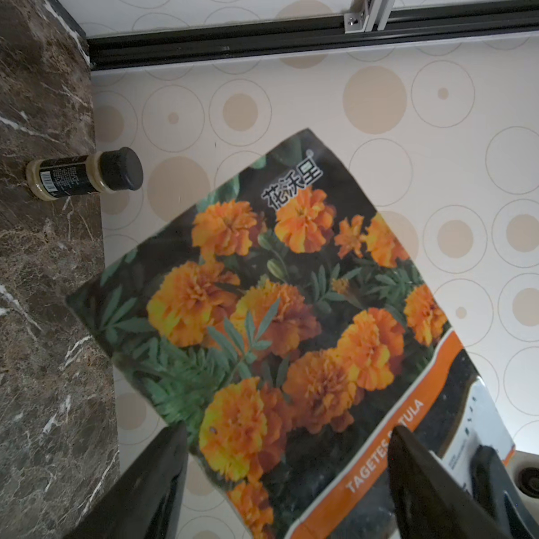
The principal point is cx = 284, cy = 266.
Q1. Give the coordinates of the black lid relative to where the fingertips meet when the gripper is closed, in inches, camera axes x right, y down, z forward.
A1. [-6.4, -5.8, 8.1]

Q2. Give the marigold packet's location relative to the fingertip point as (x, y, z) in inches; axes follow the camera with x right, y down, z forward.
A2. [-0.2, -1.3, 0.9]

